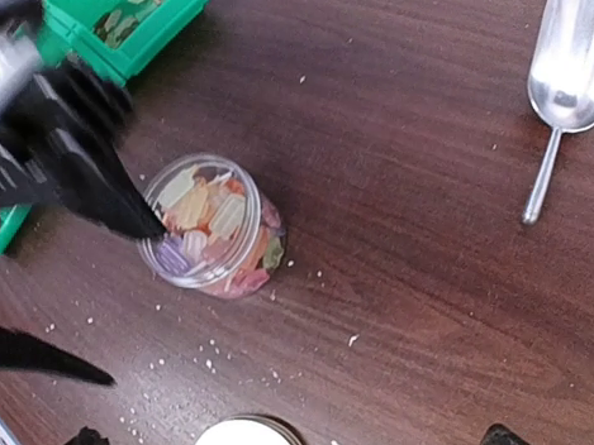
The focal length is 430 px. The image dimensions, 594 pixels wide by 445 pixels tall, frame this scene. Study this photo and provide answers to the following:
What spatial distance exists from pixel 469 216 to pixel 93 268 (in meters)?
0.30

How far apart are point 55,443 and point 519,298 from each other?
385mm

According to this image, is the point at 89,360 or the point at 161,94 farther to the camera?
the point at 161,94

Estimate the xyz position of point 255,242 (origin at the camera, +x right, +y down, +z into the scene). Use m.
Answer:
(-0.024, 0.011, 0.251)

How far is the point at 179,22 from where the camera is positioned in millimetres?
376

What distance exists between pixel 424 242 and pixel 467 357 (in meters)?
0.08

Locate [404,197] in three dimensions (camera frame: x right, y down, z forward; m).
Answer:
(0.072, -0.017, 0.281)

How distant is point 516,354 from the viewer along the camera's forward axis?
22.8 centimetres

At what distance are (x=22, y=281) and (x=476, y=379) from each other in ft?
1.35

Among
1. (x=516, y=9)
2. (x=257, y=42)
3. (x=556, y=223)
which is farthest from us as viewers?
(x=257, y=42)

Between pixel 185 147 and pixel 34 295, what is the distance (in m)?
0.21

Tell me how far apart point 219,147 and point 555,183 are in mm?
253

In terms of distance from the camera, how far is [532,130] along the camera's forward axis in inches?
10.51

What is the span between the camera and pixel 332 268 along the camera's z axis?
0.922 ft

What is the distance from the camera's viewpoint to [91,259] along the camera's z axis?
1.139 ft

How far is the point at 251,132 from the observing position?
336 mm

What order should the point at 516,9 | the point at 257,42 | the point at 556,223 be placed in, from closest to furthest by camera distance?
the point at 556,223
the point at 516,9
the point at 257,42

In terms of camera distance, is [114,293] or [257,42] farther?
[257,42]

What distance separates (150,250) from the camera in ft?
0.88

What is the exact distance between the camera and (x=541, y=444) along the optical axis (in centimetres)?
20.5

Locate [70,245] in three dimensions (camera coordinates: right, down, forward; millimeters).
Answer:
(-210, 21, 360)

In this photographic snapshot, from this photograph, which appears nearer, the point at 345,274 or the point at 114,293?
the point at 345,274

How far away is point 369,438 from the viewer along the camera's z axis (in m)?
0.24
